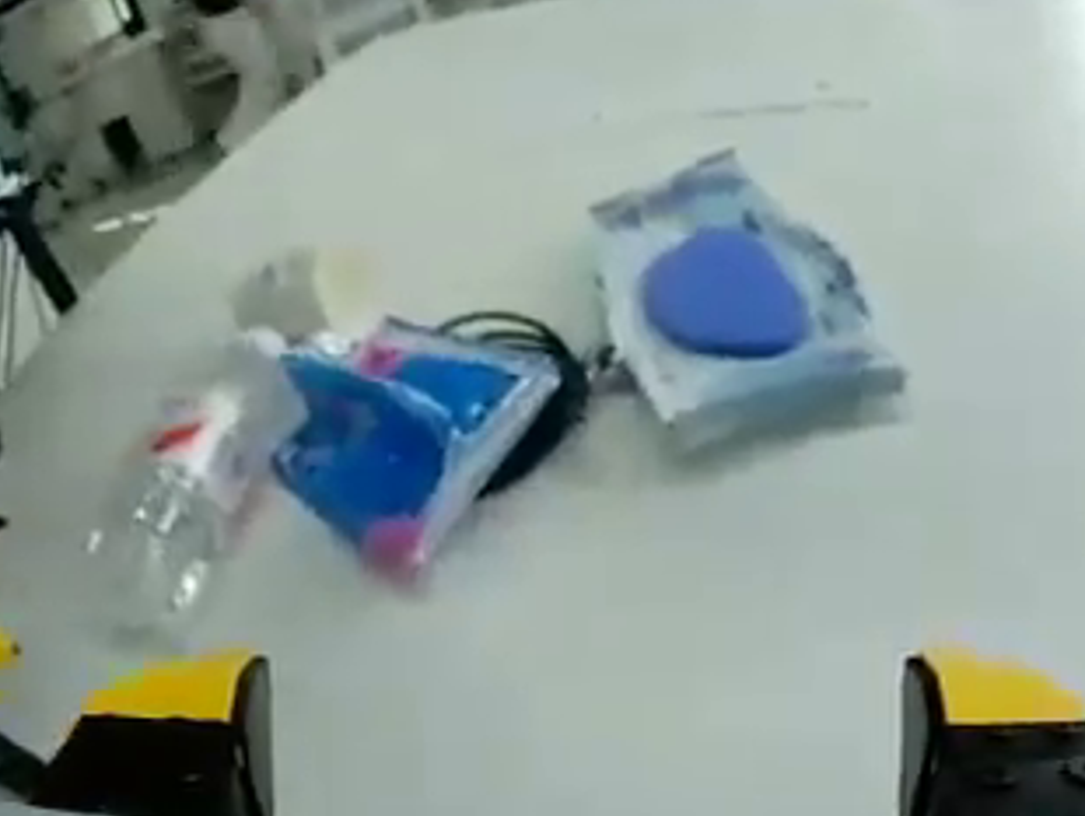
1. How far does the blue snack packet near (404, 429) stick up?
I'd say 0.049 meters.
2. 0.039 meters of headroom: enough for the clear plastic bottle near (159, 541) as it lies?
No.
